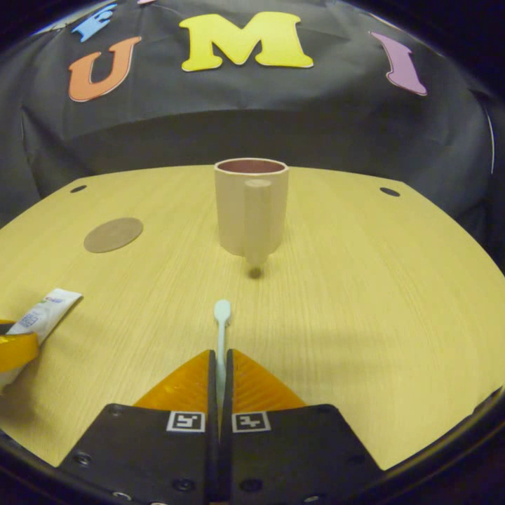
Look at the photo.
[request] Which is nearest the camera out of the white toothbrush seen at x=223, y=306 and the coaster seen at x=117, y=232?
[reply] white toothbrush
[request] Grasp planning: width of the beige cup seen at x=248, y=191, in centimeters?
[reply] 7.2
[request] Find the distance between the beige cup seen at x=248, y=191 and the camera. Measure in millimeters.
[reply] 164
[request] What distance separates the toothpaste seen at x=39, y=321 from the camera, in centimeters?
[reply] 16.7
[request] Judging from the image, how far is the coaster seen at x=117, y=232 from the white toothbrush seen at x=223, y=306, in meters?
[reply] 0.222
